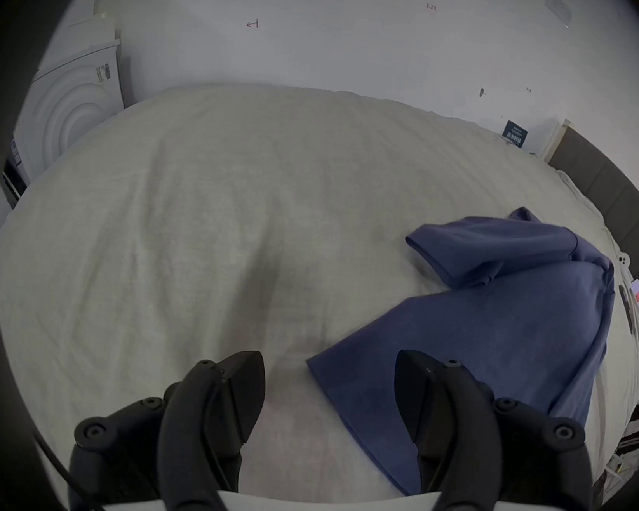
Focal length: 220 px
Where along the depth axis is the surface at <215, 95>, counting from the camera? About 404 millimeters.
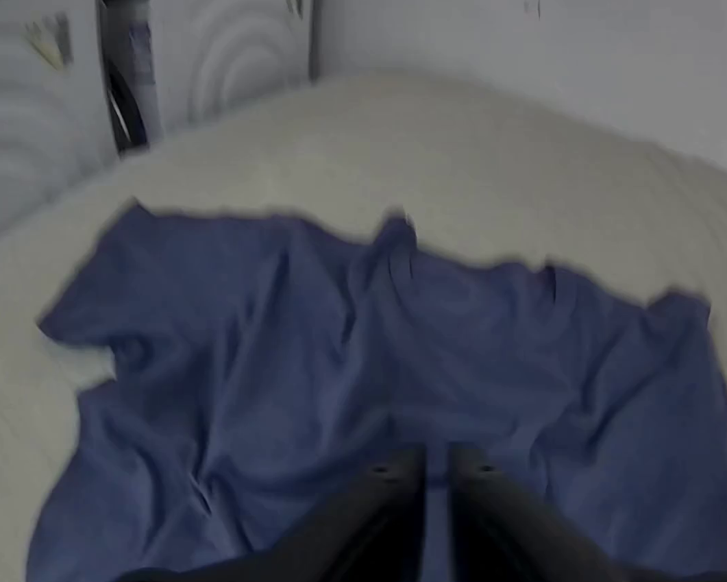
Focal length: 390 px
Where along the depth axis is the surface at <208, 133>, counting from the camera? About 485 millimeters.
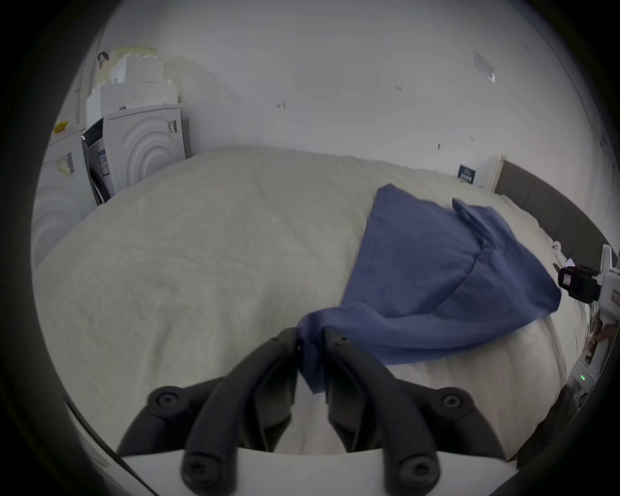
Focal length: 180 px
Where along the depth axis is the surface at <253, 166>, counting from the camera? About 559 millimeters.
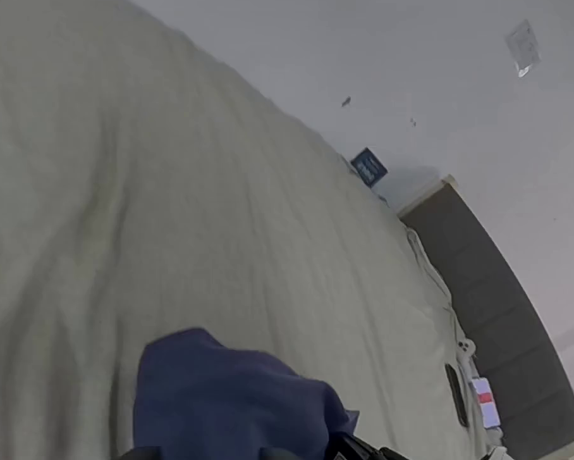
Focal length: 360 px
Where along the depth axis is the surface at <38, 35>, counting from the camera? About 293 millimeters.
